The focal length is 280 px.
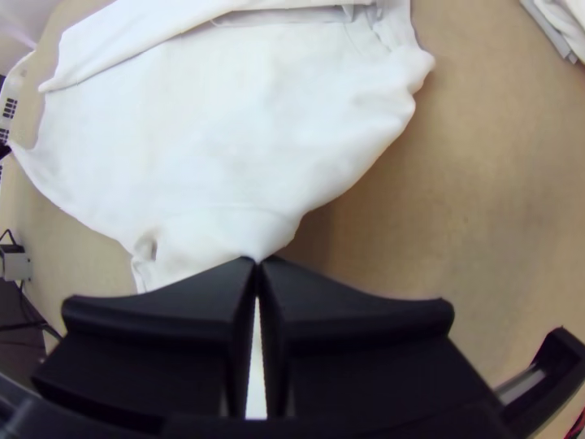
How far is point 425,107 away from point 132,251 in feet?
0.984

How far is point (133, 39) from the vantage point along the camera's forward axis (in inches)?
10.16

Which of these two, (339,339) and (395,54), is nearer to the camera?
(339,339)

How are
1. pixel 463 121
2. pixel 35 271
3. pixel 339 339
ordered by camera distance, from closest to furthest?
pixel 339 339, pixel 463 121, pixel 35 271

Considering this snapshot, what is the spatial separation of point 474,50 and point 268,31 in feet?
0.627

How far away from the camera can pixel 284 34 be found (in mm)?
210

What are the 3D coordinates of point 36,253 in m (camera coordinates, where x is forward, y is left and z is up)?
(0.339, 0.448, -0.079)

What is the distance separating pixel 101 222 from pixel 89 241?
0.041m

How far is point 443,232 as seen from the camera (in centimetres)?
18.4

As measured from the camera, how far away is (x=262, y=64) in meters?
0.217

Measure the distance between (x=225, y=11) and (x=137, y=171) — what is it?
0.620 feet

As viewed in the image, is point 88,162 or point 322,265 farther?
point 88,162

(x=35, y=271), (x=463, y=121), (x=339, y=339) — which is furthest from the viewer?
(x=35, y=271)

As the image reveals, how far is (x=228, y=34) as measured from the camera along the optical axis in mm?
227

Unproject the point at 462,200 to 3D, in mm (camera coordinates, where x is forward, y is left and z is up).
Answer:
(179, -127, 10)

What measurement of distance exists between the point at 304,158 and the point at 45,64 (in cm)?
65.6

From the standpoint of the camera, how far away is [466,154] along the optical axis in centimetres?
17.7

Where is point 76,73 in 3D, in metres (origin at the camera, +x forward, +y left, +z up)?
(0.301, 0.343, 0.227)

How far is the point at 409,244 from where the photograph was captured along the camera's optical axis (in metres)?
0.191

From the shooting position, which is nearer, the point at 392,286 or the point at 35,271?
the point at 392,286

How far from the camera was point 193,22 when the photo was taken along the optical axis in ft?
0.739

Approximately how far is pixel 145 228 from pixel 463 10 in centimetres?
37.3

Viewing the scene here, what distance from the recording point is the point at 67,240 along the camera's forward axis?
302 millimetres
